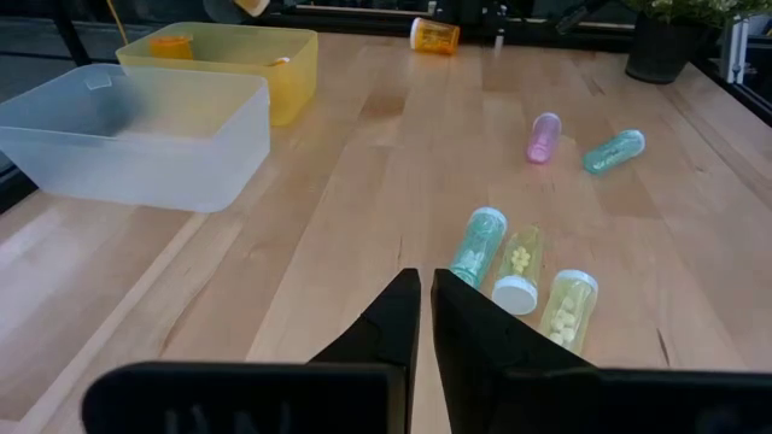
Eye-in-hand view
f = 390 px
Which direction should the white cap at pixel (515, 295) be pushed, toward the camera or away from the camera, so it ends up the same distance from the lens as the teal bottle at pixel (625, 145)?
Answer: away from the camera
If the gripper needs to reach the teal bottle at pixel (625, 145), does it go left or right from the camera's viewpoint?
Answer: right
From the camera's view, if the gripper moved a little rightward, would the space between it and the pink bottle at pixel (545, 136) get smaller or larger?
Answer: smaller
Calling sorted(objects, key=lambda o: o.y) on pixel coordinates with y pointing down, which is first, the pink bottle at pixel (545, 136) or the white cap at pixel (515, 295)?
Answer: the pink bottle
